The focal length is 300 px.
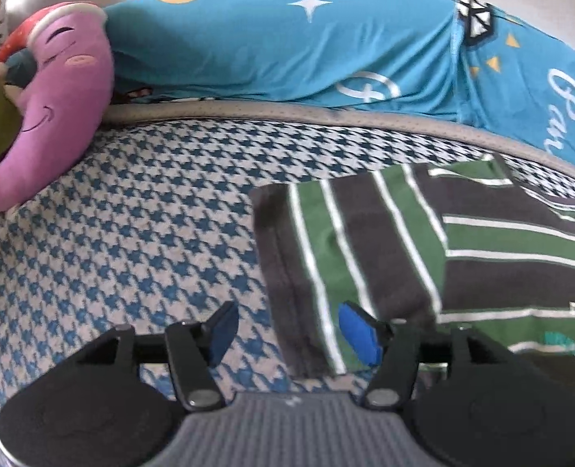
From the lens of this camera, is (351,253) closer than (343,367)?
No

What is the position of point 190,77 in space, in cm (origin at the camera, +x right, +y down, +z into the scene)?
(-13.3, -21.3, 35.9)

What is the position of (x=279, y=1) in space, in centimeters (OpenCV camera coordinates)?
(-1.1, -28.0, 28.6)

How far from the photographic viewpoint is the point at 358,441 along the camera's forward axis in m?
0.047

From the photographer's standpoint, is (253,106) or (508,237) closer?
(508,237)

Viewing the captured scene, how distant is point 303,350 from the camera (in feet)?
0.602

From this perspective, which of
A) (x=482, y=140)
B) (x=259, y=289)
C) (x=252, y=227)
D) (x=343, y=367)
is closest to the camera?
(x=343, y=367)

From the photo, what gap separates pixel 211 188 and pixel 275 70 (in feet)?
0.593

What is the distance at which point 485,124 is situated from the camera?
0.307m

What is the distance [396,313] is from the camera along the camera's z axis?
19.2 cm

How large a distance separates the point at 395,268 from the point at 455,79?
0.815 feet

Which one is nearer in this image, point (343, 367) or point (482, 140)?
point (343, 367)

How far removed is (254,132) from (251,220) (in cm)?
12.7

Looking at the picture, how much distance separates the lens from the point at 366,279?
21.1 centimetres

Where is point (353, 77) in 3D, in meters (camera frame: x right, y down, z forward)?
(0.078, -0.186, 0.320)

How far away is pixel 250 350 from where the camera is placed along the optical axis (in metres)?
0.188

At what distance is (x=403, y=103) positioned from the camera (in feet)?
1.072

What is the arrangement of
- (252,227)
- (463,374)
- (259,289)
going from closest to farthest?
(463,374) → (259,289) → (252,227)

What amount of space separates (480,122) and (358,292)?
28.4 cm

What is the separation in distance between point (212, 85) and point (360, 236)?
0.288m

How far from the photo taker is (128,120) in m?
0.352

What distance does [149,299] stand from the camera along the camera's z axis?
0.211m

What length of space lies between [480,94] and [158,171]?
38.7 centimetres
